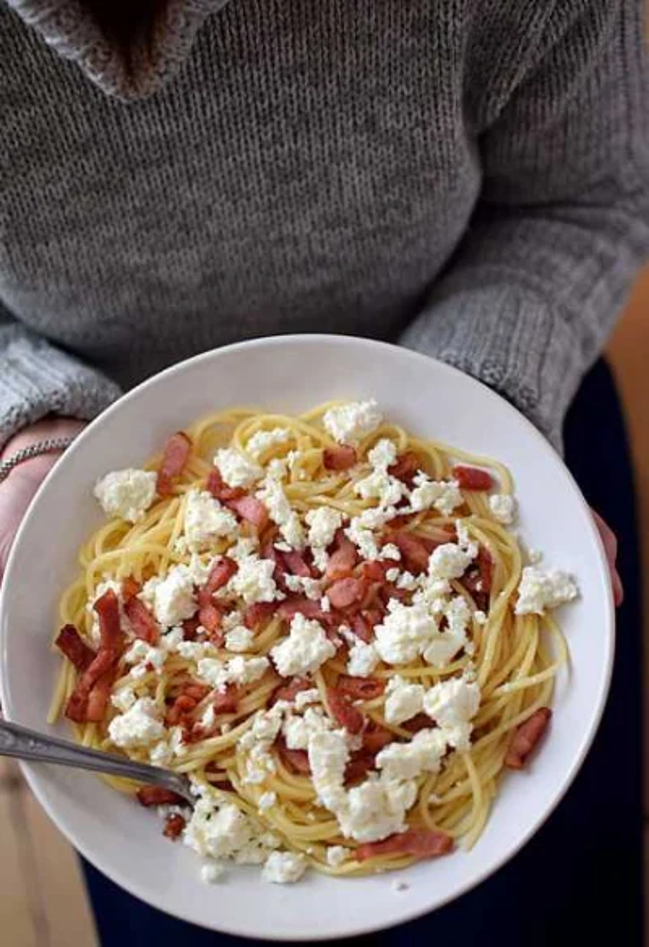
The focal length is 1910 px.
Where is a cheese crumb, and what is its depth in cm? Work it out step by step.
Pixel: (352, 420)
Endpoints: (325, 428), (380, 412)
Span in the image = sqrt((380 - 325)^2 + (428 - 412)^2) = 57 px
Actual span ≈ 2.5 cm
Distance from the camera = focal length * actual span / span in the image = 1910 * 2.5 / 57 = 83.8 cm
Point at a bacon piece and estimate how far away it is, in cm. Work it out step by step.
Pixel: (408, 845)
Endpoints: (354, 853), (451, 840)
Span in the image = sqrt((451 - 354)^2 + (853 - 840)^2) = 98 px
Actual span ≈ 4.0 cm
Distance from the camera = focal length * actual span / span in the image = 1910 * 4.0 / 98 = 78.0 cm
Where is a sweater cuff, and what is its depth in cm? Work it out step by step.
Pixel: (507, 349)
Endpoints: (434, 305), (575, 391)
Span in the image = sqrt((575 - 434)^2 + (391 - 305)^2) = 165 px
Actual span ≈ 7.7 cm
Distance from the camera = focal length * actual span / span in the image = 1910 * 7.7 / 165 = 89.1 cm
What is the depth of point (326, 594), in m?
0.788
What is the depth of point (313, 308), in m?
0.908
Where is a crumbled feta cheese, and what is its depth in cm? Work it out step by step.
Pixel: (377, 809)
Endpoints: (341, 829), (416, 787)
Span in the image = sqrt((416 - 341)^2 + (829 - 787)^2) = 86 px
Actual span ≈ 3.4 cm
Distance from the camera = focal length * actual span / span in the image = 1910 * 3.4 / 86 = 75.5 cm
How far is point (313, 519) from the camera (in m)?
0.801
